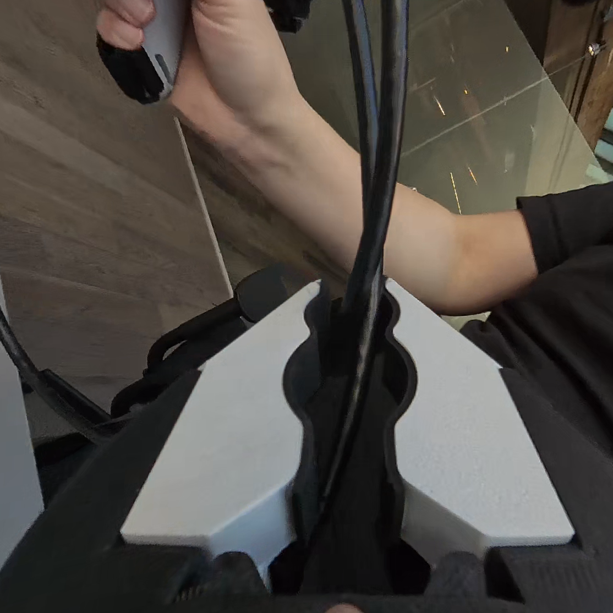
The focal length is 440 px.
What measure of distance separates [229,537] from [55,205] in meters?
1.78

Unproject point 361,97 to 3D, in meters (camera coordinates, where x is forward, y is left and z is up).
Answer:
(0.119, -0.015, 0.055)

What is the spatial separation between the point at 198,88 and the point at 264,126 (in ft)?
0.13

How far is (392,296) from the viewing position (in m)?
0.12

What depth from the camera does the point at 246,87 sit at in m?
0.24

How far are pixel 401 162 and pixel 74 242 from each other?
1.46 meters

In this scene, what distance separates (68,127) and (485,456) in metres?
2.14

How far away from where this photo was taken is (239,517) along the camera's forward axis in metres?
0.07

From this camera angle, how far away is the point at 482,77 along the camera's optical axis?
208.2 cm

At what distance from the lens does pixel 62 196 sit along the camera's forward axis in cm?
165.0

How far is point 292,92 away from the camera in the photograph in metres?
0.25

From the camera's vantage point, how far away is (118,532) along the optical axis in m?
0.07

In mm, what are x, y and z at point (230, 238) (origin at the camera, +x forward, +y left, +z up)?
(2791, 438, 410)

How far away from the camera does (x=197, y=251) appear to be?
91.83 inches

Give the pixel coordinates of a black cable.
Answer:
(386, 81)
